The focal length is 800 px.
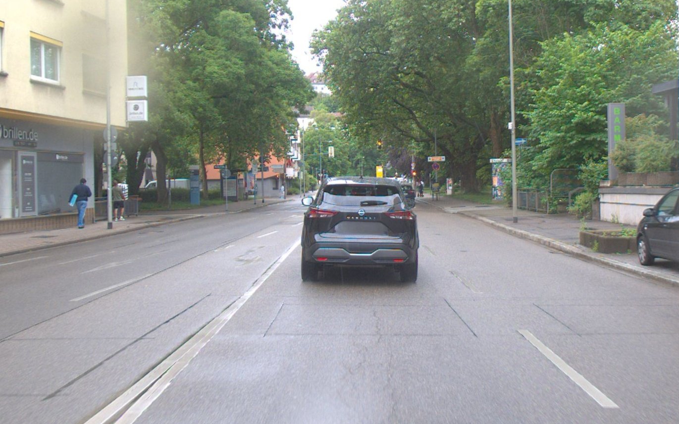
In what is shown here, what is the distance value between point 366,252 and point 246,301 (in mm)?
2010

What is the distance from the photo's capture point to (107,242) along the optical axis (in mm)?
23622

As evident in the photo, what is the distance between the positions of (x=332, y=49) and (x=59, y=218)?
90.5 feet

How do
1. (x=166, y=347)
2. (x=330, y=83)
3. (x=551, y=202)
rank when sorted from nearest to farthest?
(x=166, y=347), (x=551, y=202), (x=330, y=83)

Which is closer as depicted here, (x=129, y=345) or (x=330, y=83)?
(x=129, y=345)

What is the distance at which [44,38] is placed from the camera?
27636 millimetres

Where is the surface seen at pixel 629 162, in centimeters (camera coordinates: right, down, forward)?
(932, -152, 2522)

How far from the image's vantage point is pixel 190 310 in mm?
9497

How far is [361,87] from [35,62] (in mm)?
35615

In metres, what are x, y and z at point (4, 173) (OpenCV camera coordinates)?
(-11.21, -1.24, 27.38)

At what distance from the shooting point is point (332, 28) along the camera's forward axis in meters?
58.4

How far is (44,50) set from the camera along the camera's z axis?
27.9 m

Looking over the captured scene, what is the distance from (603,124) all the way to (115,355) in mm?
27928

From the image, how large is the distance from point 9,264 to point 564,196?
22628 mm

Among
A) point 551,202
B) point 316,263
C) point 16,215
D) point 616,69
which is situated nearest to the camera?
point 316,263

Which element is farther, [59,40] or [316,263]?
[59,40]

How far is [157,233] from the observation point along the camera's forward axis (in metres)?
27.0

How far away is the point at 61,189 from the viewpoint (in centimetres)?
3053

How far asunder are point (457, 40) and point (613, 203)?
119 feet

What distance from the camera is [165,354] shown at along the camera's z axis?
7.13 metres

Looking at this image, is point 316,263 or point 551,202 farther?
point 551,202

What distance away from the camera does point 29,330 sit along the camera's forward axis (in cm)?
861

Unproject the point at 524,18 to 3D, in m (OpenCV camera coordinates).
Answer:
(9.59, -9.59, 40.70)
